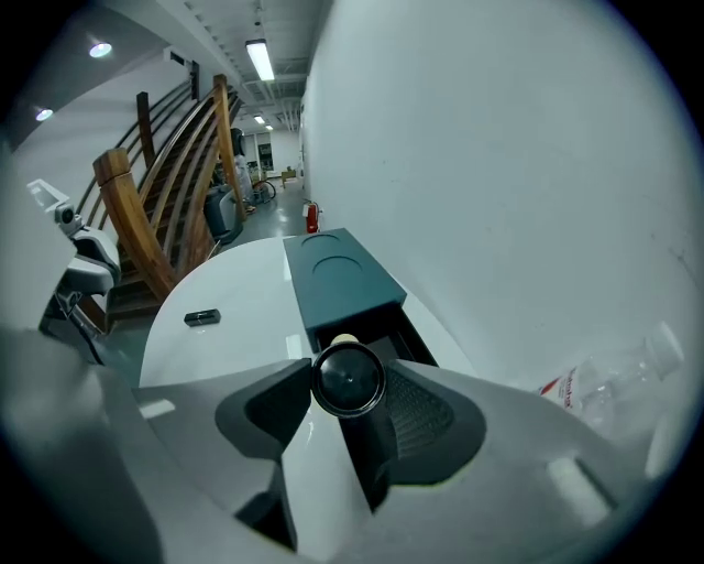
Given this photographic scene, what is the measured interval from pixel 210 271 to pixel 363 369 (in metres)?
0.474

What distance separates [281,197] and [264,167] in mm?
1593

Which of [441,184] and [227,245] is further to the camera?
[227,245]

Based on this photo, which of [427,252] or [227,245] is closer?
[427,252]

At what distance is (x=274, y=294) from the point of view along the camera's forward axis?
32.2 cm

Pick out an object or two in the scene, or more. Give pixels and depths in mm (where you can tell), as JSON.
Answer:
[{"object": "stick", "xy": [200, 318], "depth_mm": 246}, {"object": "clear bottle", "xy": [611, 387]}, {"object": "box", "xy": [336, 281], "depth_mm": 253}, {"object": "jar", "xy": [349, 378], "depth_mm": 100}]

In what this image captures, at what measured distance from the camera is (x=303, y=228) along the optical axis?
2294 millimetres

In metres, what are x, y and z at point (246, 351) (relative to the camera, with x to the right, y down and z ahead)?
(-0.160, 0.117, 0.227)

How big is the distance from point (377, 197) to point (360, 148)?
22.5cm

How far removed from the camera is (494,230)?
15.8cm

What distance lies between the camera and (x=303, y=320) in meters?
0.199

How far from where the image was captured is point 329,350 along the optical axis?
10.6 centimetres

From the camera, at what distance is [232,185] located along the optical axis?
2.084m

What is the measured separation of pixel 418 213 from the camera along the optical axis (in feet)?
0.957

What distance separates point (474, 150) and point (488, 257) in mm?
140

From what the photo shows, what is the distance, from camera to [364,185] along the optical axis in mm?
514

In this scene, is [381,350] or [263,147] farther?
[263,147]

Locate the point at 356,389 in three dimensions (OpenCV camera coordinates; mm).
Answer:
(6, 73, 97)
